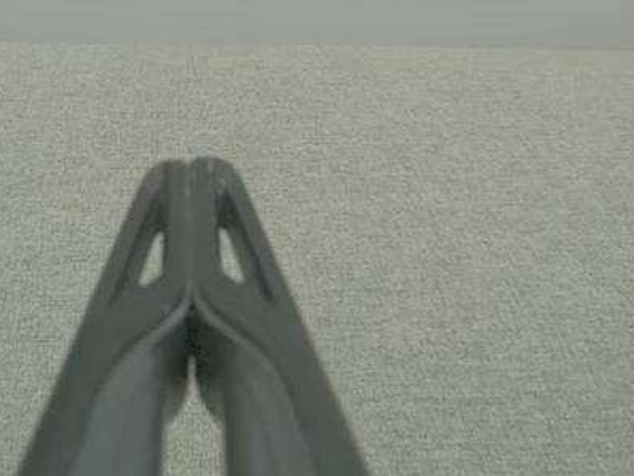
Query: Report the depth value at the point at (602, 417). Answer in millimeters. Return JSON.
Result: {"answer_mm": 277}
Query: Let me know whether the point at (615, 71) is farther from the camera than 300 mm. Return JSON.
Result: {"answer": true}
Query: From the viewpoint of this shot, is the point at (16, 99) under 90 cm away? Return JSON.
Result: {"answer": true}
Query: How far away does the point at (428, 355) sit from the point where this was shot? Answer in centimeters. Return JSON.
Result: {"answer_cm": 28.5}
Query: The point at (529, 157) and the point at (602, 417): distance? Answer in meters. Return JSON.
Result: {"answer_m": 0.147}
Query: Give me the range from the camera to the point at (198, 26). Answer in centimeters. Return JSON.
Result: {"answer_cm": 70.5}
